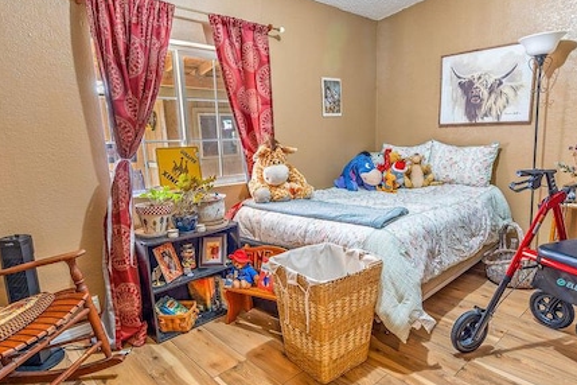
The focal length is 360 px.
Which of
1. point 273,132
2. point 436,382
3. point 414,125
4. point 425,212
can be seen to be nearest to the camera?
point 436,382

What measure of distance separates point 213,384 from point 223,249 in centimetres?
83

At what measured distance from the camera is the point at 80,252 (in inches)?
66.3

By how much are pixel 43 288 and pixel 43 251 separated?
0.21 meters

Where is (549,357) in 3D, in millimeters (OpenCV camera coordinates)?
(1302, 820, 1714)

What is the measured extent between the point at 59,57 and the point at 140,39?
42cm

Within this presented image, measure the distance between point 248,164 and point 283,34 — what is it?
1.12 metres

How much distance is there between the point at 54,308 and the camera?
1.61m

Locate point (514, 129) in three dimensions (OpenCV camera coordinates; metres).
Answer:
(1.88, -0.52, 2.93)

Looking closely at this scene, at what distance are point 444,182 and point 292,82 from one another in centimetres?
159

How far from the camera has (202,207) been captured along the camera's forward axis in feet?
7.26

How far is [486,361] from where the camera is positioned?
5.61 ft

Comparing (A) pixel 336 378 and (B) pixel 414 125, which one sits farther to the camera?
(B) pixel 414 125

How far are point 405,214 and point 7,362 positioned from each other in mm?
2022

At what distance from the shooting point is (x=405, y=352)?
5.96ft

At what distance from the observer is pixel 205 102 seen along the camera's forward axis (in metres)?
2.72

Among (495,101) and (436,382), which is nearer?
(436,382)

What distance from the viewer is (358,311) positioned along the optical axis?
5.44 feet

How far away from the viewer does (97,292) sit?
87.0 inches

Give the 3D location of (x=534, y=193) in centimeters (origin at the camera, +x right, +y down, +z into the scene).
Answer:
(200, 1, 284)

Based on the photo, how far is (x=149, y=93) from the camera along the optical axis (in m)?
2.19

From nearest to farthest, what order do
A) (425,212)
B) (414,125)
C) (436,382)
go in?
(436,382), (425,212), (414,125)

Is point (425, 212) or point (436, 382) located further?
point (425, 212)
